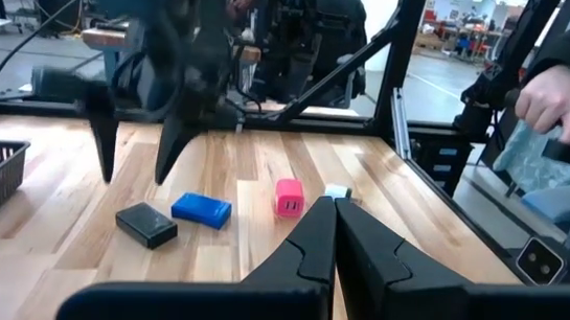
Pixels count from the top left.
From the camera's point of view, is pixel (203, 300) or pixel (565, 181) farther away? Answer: pixel (565, 181)
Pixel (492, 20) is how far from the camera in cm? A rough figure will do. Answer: 394
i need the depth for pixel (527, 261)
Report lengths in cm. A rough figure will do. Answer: 36
